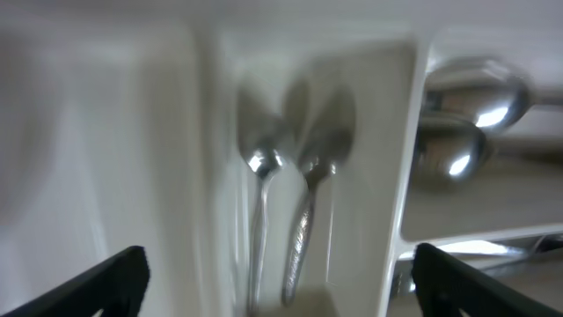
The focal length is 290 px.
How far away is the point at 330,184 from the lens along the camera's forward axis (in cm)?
16.9

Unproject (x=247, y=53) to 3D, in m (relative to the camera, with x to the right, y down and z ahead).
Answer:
(-0.017, -0.053, 0.143)

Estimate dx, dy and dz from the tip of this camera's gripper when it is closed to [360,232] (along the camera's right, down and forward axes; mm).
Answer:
(43, 6, 60)

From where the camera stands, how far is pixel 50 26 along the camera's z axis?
122 millimetres

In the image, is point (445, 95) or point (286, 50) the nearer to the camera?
point (286, 50)

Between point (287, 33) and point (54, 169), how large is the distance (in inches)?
5.20

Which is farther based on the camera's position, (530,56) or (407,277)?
(407,277)

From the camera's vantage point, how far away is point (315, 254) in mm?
190

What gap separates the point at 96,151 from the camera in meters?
0.147

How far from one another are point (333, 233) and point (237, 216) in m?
0.060

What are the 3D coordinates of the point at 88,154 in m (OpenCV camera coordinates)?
(-0.100, -0.003, 0.146)

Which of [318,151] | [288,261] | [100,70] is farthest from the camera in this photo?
[288,261]

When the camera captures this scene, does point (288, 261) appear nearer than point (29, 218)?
No

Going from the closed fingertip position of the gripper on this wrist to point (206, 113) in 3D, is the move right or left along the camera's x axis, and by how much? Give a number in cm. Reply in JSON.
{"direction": "left", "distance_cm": 3.8}

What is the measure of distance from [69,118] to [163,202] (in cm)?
6.2

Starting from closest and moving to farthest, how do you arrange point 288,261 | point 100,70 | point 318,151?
point 100,70, point 318,151, point 288,261

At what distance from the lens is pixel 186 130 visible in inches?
5.79

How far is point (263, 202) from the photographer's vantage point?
0.574 feet

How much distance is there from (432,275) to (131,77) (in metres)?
0.149

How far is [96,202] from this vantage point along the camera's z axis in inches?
6.08

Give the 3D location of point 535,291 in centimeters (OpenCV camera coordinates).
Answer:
(20.3, 10.6, 22.7)

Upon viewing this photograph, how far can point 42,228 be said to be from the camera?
0.483ft

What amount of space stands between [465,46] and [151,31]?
0.545 ft

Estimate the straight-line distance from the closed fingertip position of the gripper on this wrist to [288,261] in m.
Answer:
0.102

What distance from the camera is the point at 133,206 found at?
15.9cm

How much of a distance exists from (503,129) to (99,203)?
24.8 centimetres

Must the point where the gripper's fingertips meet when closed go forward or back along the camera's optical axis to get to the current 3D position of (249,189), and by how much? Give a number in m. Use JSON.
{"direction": "forward", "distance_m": 0.075}
